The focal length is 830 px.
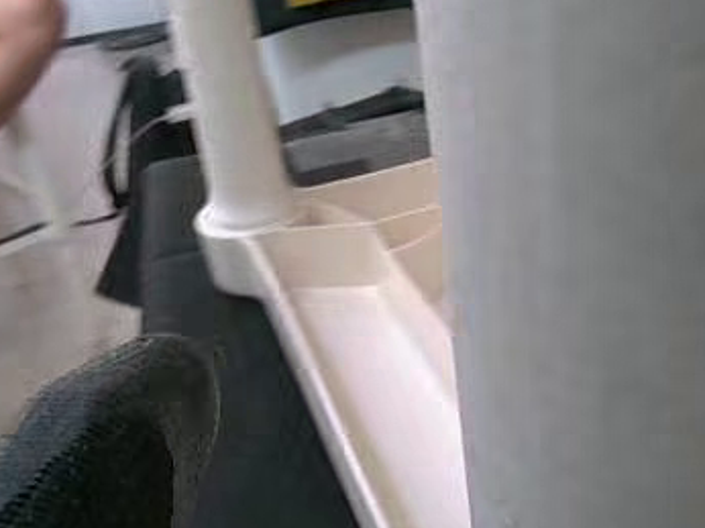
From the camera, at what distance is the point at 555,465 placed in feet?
0.177

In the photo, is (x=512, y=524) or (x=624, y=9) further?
(x=512, y=524)

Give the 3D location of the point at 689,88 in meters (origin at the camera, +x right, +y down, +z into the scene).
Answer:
(0.016, -0.008, 0.038)

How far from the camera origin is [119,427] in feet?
0.241

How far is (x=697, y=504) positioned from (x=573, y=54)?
0.096 feet

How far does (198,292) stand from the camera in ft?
1.315

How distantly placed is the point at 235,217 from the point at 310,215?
34 mm

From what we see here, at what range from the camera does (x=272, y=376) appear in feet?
1.105

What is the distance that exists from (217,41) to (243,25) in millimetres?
14

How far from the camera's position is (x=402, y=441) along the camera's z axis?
265 mm

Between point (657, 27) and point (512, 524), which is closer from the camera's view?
point (657, 27)

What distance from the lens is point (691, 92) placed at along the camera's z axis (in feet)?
0.126

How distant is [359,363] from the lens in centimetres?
30.3

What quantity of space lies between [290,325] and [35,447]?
0.250 m

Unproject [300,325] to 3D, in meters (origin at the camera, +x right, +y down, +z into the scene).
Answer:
(-0.020, 0.024, 0.327)

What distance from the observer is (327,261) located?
0.361 metres

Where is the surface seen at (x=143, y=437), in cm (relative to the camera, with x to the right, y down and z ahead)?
(-1.9, 1.6, 7.6)

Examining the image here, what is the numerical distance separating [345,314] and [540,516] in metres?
0.278

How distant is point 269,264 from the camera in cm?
36.3
